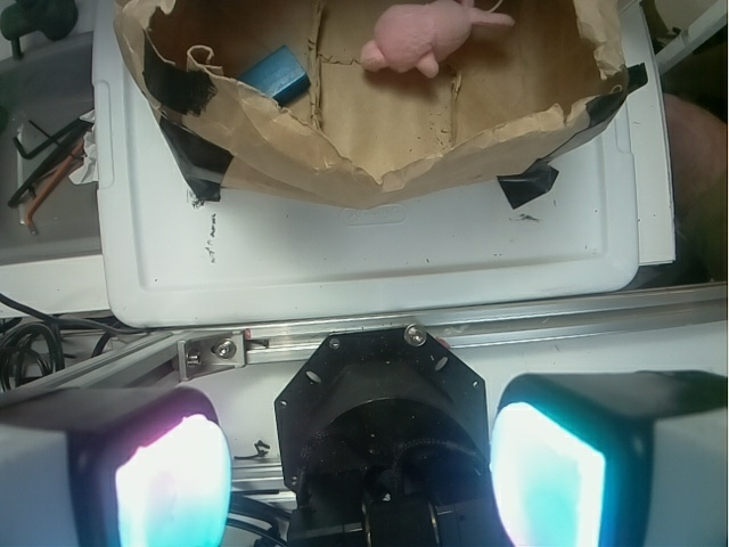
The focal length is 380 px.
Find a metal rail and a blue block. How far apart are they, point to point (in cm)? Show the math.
Metal rail: pixel (299, 341), depth ≈ 29.8 cm
Blue block: pixel (276, 72), depth ≈ 27.3 cm
Offset across the image ≈ 20.3 cm
Depth offset = 29.8 - 27.3 = 2.5 cm
Distance = √(offset across the image² + depth offset²) = √(20.3² + 2.5²) = 20.5 cm
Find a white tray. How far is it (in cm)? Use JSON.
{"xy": [342, 262], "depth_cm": 29.3}
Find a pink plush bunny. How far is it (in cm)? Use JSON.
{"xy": [425, 35], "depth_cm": 25.0}
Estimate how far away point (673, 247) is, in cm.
28.4
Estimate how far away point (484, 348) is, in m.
0.292
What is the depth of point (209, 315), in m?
0.296
